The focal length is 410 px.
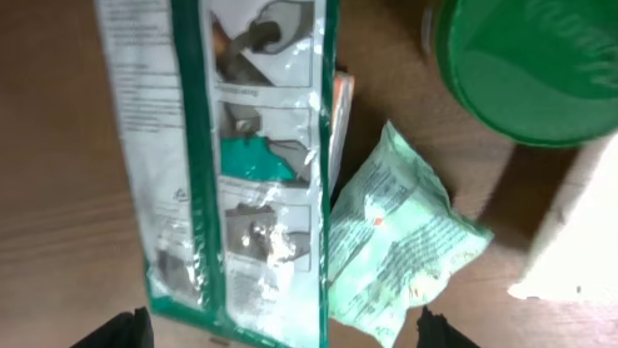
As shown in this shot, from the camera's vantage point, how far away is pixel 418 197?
189mm

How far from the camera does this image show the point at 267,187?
0.663 feet

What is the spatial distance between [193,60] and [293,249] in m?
0.108

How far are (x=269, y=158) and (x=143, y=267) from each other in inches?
6.03

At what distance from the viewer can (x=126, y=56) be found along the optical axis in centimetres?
21.4

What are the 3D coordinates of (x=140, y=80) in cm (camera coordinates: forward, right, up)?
(21.6, -9.2, 5.1)

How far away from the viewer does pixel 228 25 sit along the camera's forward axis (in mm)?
183

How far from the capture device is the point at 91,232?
279 mm

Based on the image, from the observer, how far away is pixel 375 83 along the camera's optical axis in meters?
0.215

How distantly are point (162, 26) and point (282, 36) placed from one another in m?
0.068

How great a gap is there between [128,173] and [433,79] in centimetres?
19.1

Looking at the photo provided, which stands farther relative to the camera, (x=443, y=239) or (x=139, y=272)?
(x=139, y=272)

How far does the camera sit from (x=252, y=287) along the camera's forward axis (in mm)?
233

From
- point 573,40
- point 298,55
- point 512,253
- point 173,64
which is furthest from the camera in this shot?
point 512,253

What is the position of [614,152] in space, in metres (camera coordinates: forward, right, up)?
(0.179, 0.126, 0.009)

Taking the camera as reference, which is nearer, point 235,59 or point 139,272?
point 235,59

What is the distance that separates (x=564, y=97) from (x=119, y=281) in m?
0.293

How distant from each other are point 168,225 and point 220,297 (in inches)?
2.19

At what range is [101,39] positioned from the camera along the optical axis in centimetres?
22.7

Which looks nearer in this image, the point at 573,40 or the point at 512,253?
the point at 573,40

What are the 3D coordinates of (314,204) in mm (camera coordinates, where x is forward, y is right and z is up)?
(199, 2, -15)

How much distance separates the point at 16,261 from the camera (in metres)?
0.303

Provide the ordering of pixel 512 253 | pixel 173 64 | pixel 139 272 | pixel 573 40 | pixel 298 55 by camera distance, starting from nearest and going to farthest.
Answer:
pixel 573 40, pixel 298 55, pixel 173 64, pixel 512 253, pixel 139 272
